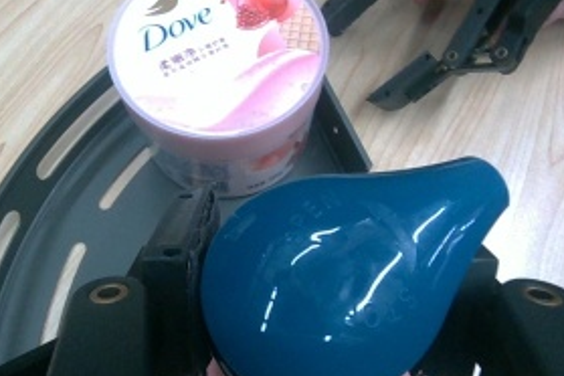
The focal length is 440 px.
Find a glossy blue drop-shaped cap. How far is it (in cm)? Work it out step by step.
Pixel: (340, 253)
Opposite edges: (202, 311), (461, 279)
Apparent span = √((461 − 202)² + (311 − 279)²) = 261 px
Actual span ≈ 4.6 cm
Depth = focal length × actual span ÷ apparent span = 440 × 4.6 ÷ 261 = 7.8 cm
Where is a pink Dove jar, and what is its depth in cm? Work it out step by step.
Pixel: (219, 39)
Opposite edges: (114, 80), (320, 80)
Apparent span = 320 − 114 = 206 px
Actual span ≈ 8.7 cm
Depth = focal length × actual span ÷ apparent span = 440 × 8.7 ÷ 206 = 18.6 cm
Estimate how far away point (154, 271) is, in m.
0.08
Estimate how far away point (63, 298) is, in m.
0.22
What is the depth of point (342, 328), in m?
0.07
